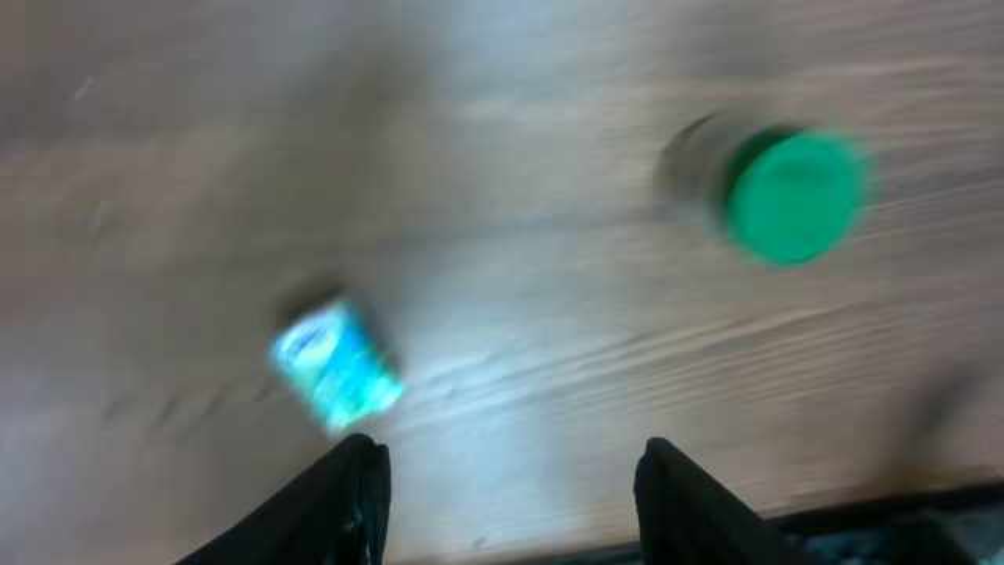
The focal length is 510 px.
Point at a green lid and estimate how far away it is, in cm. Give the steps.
Position in the image: (796, 195)
Opposite edges: (761, 257), (828, 136)
Apparent size = √((828 - 761)² + (257 - 136)²) = 138 px
Actual size ≈ 6.1 cm
Distance from the camera = focal length · actual size / apparent size = 510 · 6.1 / 138 = 22.5 cm
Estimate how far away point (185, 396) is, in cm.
33.4
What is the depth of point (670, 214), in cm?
32.4
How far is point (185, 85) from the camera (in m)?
0.265
